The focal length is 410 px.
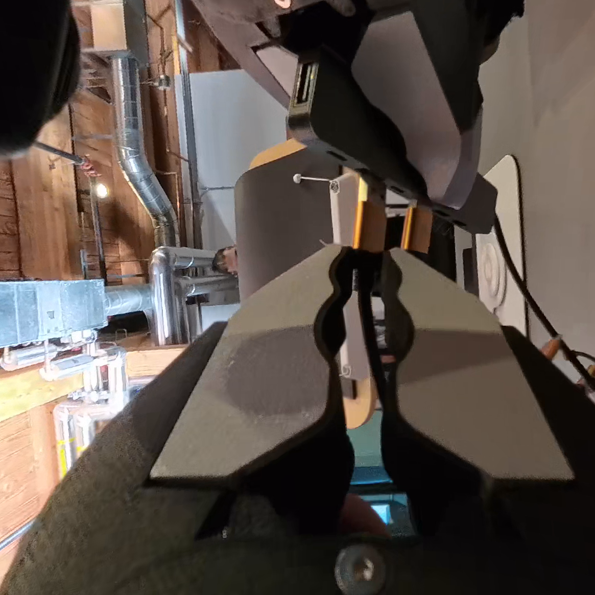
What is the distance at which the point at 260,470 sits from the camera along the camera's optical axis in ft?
0.22

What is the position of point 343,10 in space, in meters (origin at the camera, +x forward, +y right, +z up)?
(0.105, 0.014, 0.076)

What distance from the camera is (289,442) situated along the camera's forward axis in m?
0.07

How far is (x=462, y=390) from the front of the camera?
7.3 cm

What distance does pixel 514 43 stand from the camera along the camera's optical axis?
0.34 m

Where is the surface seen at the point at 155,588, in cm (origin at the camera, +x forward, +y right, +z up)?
(5.2, -1.5, -3.3)

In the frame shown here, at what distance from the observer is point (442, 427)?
0.222 feet

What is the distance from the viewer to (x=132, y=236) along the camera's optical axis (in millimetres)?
4568

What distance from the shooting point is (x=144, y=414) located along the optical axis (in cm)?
7.9

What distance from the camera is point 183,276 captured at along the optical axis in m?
3.85

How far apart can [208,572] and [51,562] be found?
0.02 m

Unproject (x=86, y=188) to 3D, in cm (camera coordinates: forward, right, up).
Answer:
(405.5, -181.1, 99.9)

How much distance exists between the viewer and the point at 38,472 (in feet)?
11.53
